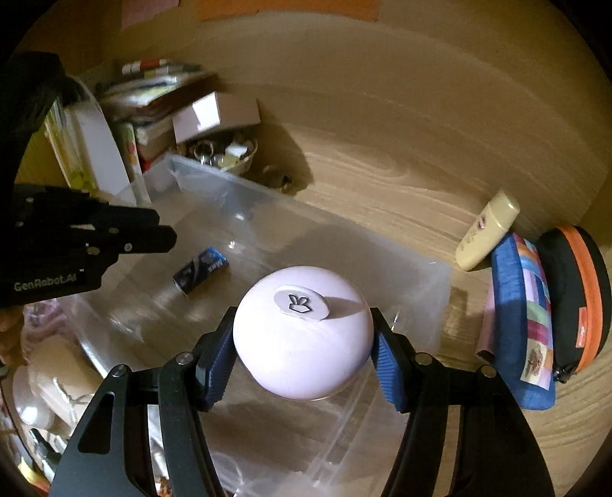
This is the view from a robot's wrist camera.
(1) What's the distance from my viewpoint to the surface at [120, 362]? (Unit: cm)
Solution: 13.9
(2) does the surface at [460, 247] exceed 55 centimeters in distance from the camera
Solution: no
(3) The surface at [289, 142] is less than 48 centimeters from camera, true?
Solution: yes
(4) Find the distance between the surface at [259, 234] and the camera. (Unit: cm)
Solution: 20.5
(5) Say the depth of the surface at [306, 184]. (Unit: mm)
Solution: 285
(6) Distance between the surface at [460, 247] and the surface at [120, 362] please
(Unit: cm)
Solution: 36.0
